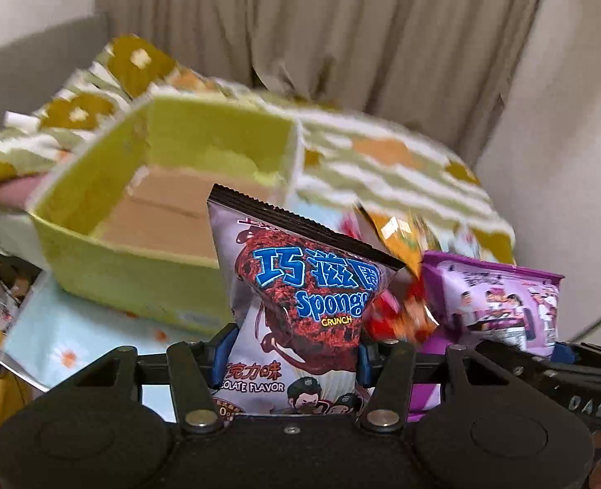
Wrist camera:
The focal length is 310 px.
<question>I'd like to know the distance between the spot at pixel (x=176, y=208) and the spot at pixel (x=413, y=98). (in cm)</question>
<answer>About 134.2 cm</answer>
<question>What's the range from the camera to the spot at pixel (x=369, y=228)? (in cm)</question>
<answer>About 35.4 cm</answer>
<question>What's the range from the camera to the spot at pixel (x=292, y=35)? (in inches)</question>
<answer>About 45.0 in</answer>
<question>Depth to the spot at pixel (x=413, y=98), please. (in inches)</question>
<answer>About 51.9 in</answer>
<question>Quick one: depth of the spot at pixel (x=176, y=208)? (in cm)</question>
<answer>About 41.9 cm</answer>
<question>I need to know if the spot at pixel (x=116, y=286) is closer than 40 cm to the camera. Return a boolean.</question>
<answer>True</answer>
